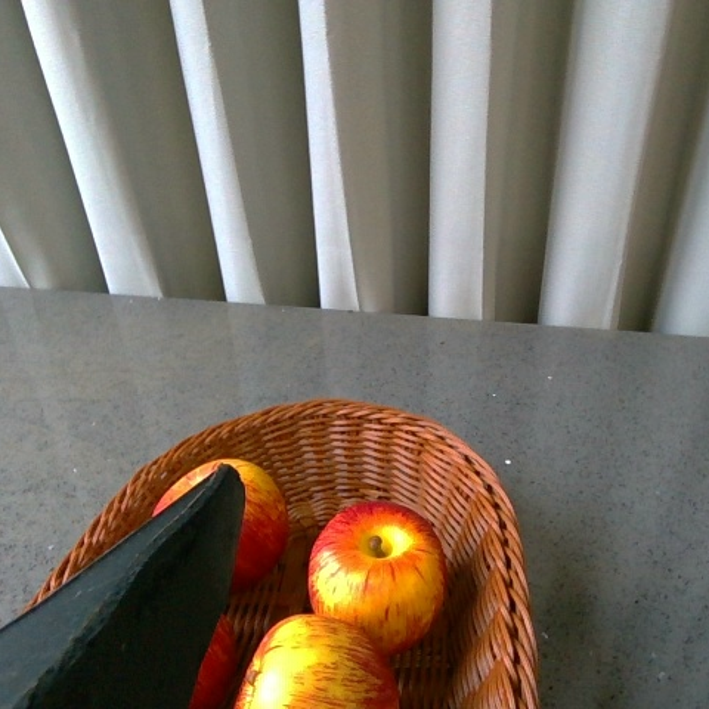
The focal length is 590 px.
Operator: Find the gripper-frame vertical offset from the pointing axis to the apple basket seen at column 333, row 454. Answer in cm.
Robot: Down: 19.5 cm.
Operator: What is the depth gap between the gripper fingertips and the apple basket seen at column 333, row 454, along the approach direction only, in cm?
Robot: 25.1 cm.
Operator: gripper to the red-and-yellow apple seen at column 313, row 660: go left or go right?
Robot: Left.
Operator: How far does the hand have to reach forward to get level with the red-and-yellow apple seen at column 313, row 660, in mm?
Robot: 57 mm.
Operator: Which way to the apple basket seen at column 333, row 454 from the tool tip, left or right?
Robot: Left.
